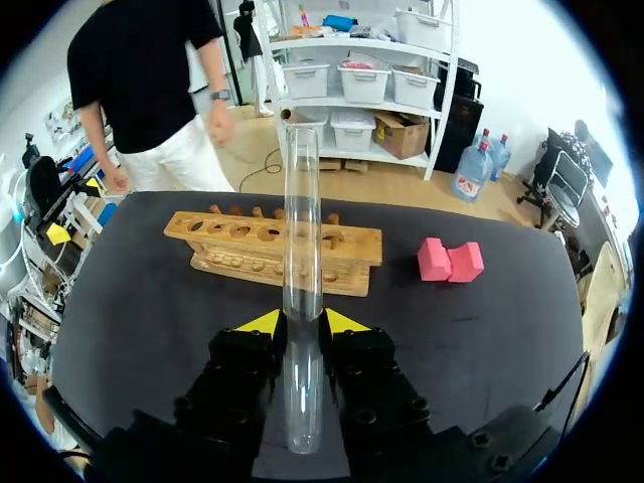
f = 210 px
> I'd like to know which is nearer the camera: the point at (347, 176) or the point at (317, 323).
the point at (317, 323)
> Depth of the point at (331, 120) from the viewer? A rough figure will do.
about 1.3m
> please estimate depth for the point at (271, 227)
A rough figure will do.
about 0.2m
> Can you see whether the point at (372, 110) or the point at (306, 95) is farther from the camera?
the point at (372, 110)
